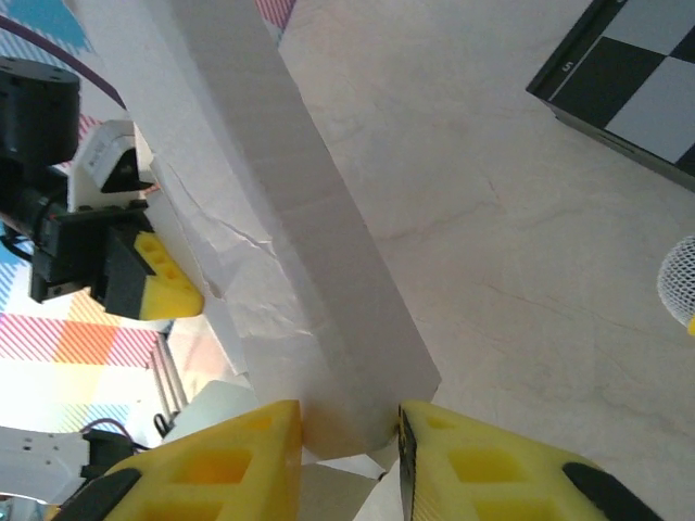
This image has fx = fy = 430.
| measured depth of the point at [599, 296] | 23.9cm |
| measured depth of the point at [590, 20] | 23.5cm |
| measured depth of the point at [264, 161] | 8.6cm |
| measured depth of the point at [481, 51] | 34.9cm |
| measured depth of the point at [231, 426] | 7.8cm |
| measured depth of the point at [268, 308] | 8.7cm |
